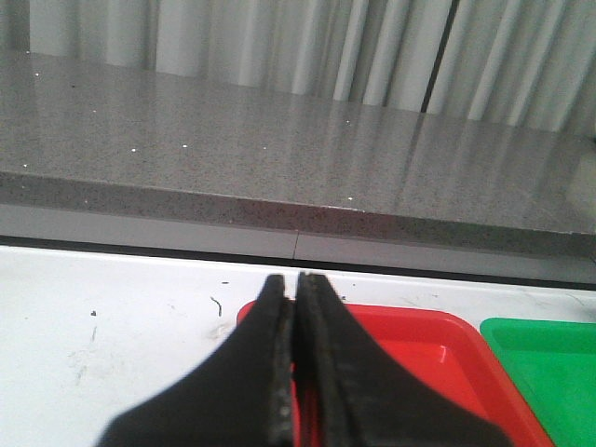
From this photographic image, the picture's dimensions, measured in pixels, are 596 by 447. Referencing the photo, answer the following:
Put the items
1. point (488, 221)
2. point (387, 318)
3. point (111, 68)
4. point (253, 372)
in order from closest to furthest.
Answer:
point (253, 372) → point (387, 318) → point (488, 221) → point (111, 68)

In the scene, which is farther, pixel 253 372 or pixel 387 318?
pixel 387 318

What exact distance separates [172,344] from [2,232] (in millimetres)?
273

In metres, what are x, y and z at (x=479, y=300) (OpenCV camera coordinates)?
(0.242, 0.131, 0.616)

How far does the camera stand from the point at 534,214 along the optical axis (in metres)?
0.670

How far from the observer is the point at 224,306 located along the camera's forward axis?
0.516 metres

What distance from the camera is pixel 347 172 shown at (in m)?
0.702

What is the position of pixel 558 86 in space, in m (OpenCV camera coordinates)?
(0.708, -0.318, 1.256)

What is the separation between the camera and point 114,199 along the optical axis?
21.39 inches

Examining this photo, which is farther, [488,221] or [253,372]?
[488,221]

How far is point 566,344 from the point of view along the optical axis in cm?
53.3

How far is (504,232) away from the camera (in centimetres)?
61.6

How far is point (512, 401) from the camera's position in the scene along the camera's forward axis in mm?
410

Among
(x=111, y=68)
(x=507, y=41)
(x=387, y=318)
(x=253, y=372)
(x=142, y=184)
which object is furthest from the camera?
(x=507, y=41)

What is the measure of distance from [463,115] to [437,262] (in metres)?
0.743

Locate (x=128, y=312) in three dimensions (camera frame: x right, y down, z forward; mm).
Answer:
(-178, 115, 481)

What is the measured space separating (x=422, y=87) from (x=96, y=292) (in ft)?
3.182

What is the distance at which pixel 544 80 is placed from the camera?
1.250m

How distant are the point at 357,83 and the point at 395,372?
1186 millimetres

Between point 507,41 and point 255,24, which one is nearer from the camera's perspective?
point 255,24

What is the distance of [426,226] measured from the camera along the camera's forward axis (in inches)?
23.68

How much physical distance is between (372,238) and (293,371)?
1.680ft

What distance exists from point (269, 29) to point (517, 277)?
2.612ft
